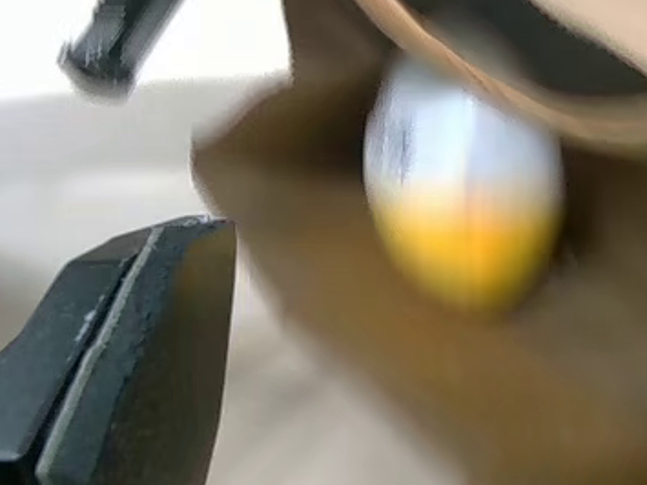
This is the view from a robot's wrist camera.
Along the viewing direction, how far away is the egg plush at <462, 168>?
190 mm

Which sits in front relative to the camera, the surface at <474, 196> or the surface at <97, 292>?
the surface at <97, 292>

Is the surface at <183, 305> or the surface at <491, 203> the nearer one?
the surface at <183, 305>

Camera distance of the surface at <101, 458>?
62 mm

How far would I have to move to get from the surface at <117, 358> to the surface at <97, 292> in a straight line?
10 mm

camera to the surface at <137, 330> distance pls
69 mm

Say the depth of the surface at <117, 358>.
67 mm

